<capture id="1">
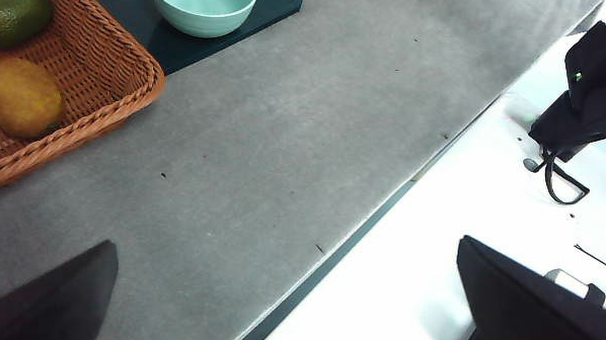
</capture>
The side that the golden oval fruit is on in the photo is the left.
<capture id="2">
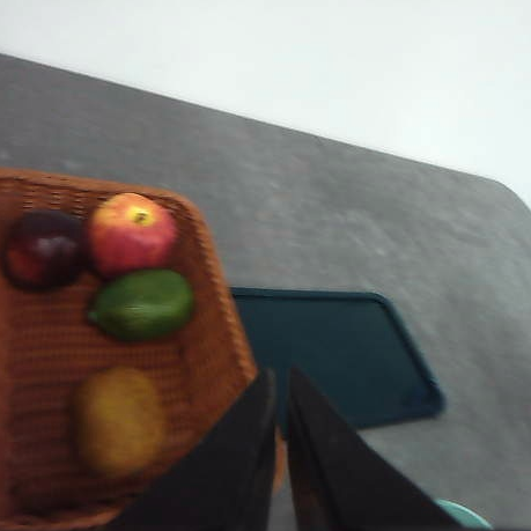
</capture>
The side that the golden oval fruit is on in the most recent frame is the left.
